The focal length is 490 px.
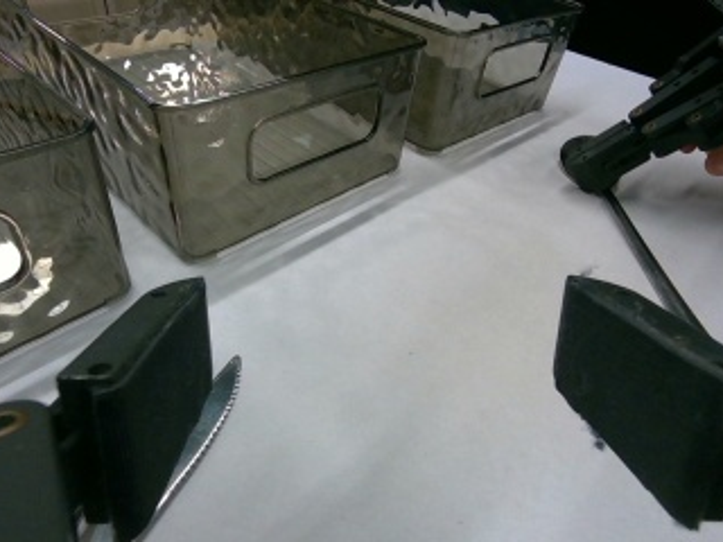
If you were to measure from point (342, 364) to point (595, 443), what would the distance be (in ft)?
0.317

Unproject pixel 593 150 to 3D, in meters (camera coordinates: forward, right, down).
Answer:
(0.295, 0.137, -0.072)

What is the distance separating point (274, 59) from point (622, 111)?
28.9 centimetres

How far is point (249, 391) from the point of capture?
0.179 m

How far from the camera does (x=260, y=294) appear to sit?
0.708ft

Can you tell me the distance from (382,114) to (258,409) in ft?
0.546

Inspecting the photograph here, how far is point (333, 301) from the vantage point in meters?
0.218

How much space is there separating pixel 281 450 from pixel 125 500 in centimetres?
10.2

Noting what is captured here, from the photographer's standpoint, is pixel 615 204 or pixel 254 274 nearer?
pixel 254 274

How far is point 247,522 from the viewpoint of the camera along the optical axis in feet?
0.477

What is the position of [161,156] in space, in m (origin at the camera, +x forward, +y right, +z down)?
(0.190, -0.079, -0.045)

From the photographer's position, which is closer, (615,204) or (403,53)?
(403,53)

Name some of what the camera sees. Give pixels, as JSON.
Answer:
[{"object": "blade", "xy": [204, 434]}]

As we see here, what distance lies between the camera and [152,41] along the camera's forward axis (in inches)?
15.92

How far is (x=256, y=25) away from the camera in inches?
14.50

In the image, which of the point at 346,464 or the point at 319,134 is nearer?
the point at 346,464

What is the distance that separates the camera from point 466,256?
0.824 ft

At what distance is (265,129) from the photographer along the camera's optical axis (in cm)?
21.5
